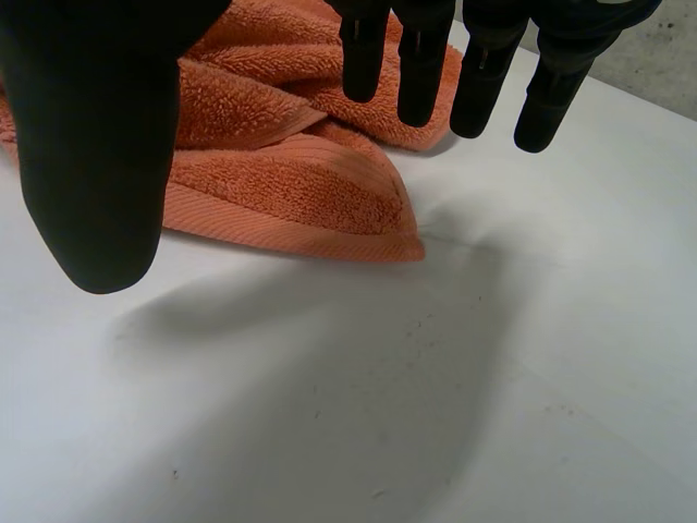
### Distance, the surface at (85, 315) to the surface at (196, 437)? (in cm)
roughly 5.8 cm

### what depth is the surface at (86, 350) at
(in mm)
roughly 134 mm

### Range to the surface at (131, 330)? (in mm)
roughly 141 mm

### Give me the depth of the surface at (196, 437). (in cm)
roughly 12.3 cm

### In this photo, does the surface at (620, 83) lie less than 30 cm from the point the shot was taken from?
no

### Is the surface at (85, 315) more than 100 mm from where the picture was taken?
yes

